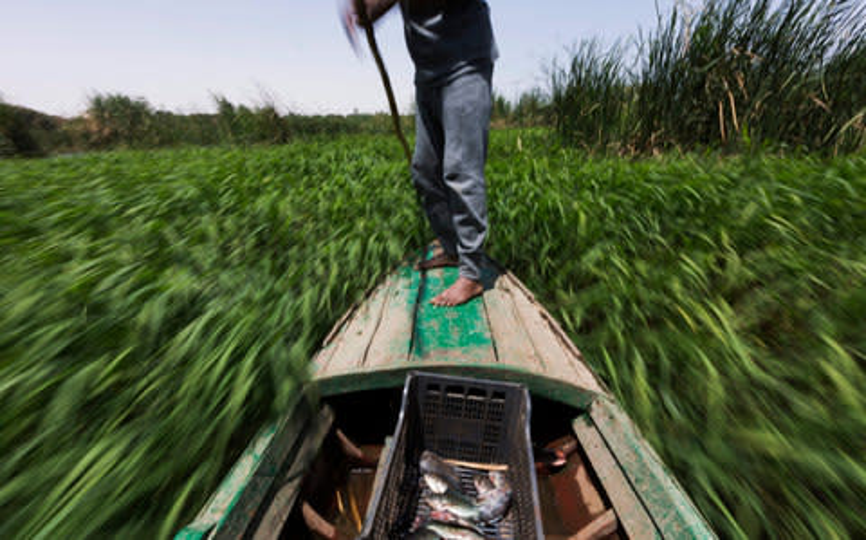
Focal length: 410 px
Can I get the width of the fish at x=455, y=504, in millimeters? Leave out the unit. 67
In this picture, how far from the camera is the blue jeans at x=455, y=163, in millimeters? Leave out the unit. 1784
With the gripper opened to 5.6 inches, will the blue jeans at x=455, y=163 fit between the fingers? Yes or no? No.
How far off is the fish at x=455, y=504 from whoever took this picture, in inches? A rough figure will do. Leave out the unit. 48
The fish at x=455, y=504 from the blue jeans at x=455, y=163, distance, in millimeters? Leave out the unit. 1279
